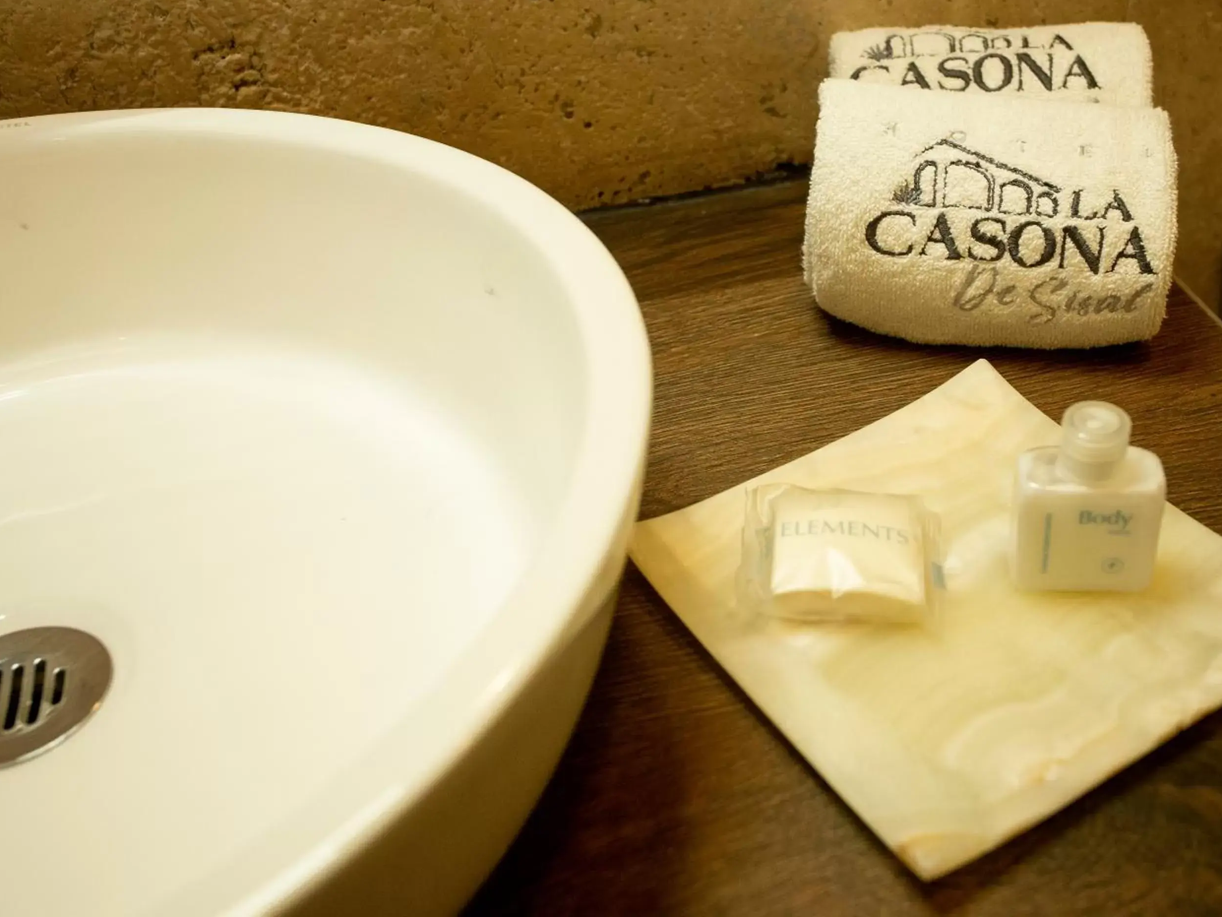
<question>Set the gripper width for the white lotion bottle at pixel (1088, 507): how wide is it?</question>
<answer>4.6 cm</answer>
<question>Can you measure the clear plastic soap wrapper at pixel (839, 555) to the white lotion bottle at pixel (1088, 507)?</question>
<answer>7.7 cm</answer>
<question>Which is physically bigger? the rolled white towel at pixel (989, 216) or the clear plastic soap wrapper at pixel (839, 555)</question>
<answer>the rolled white towel</answer>
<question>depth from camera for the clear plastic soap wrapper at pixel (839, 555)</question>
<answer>47.0 cm</answer>
